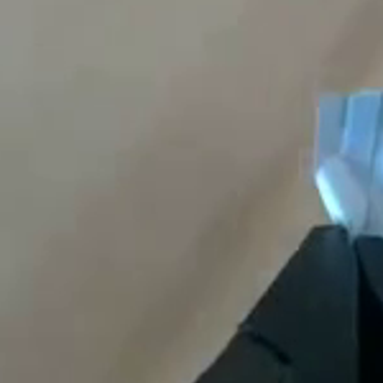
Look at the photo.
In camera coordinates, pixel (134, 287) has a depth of 17.9 centimetres.
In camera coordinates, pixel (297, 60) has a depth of 18.1 centimetres.
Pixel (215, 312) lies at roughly 17.8 centimetres from the camera.
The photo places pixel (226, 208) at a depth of 18.0 centimetres.
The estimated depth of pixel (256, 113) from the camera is 18.1 centimetres.
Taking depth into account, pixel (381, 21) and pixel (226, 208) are 5.5 centimetres apart.
